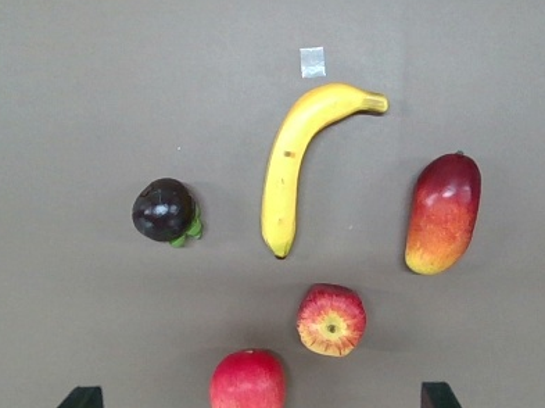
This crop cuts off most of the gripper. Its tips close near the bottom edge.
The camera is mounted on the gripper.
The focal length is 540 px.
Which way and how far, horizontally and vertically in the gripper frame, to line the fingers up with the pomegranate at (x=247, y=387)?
It's 4.0 centimeters to the left and 15.2 centimeters down in the gripper's frame.
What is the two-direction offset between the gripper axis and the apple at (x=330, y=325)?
The alignment correction needed for the apple at (x=330, y=325) in the gripper frame is 3.9 centimeters to the right and 9.2 centimeters down.
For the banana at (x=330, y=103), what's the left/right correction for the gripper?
Best guess: 3.9 centimeters to the right.
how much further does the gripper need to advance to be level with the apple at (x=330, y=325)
About 33.5 centimeters along the axis.
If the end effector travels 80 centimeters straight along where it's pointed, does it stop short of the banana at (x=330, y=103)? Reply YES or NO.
NO
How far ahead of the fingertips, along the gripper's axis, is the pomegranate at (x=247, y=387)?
I'd say 33.2 centimeters.
